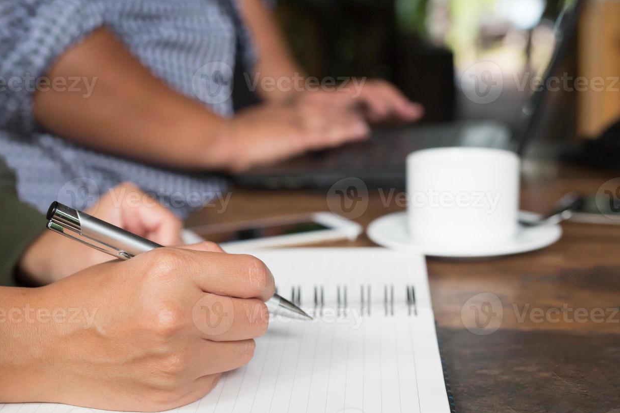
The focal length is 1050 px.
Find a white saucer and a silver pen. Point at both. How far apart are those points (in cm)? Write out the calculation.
White saucer: pixel (519, 245), depth ≈ 65.9 cm
Silver pen: pixel (129, 244), depth ≈ 53.0 cm
Gap across the image ≈ 23.0 cm
Depth gap = 65.9 - 53.0 = 12.9 cm
Total distance = √(gap across the image² + depth gap²) = √(23.0² + 12.9²) = 26.4 cm
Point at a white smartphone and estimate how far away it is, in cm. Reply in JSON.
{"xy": [277, 232], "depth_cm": 72.7}
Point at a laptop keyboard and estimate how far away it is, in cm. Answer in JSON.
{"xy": [388, 146], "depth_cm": 90.3}
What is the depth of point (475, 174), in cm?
65.4
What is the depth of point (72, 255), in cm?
61.2
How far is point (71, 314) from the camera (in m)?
0.506
